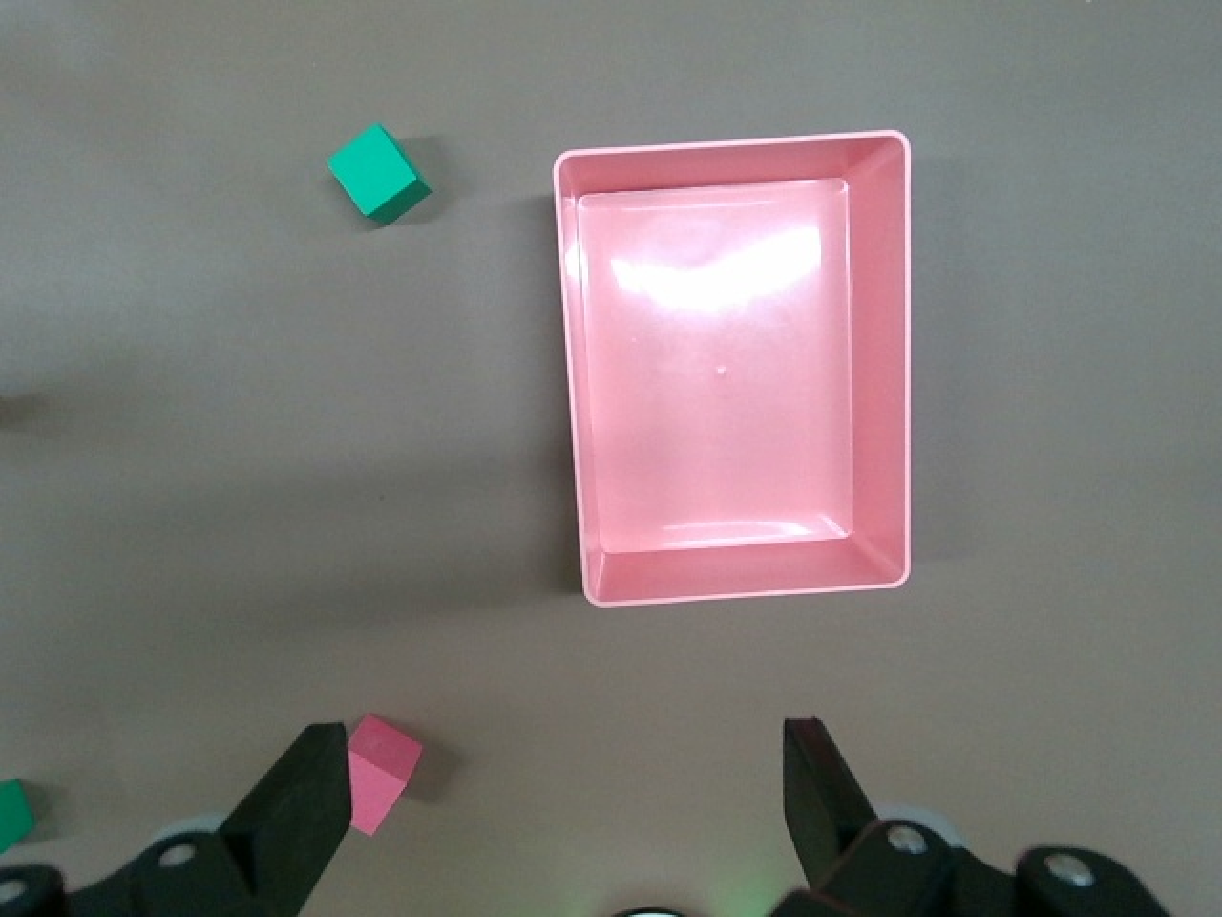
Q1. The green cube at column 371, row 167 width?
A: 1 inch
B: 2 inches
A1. B

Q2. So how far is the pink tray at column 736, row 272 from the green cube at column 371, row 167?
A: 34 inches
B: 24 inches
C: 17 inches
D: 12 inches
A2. D

